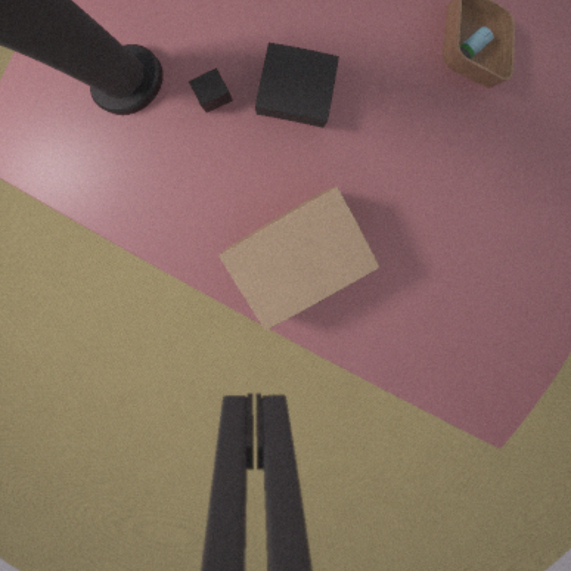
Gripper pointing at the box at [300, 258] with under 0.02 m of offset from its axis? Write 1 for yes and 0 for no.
0
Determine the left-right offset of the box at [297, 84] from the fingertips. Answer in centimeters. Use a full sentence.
Compared with the fingertips, the box at [297, 84] sits off to the side by 4.7 cm right.
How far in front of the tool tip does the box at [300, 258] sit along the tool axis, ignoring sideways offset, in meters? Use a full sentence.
Measured along the approach axis, the fingertips are short of the box at [300, 258] by 0.228 m.
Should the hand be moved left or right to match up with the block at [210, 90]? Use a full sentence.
With respect to the fingers, the block at [210, 90] is located on the left.
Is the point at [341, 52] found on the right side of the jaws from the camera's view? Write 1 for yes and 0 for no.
1
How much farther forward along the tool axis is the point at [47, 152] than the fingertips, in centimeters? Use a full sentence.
For the fingertips to be even with the point at [47, 152], the arm must advance 31.8 cm.
